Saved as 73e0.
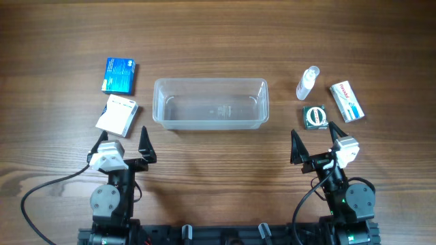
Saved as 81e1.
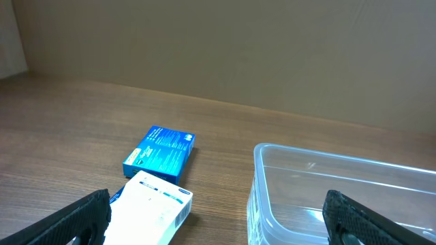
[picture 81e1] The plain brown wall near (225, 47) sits 566 mm from the camera.
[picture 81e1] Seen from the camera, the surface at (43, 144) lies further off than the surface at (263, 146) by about 92 mm.
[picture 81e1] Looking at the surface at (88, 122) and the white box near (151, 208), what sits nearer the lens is the white box near (151, 208).
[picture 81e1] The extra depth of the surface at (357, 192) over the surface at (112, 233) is 98 mm.
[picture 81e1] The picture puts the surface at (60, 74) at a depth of 636 mm.
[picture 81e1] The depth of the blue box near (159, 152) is 352 mm.
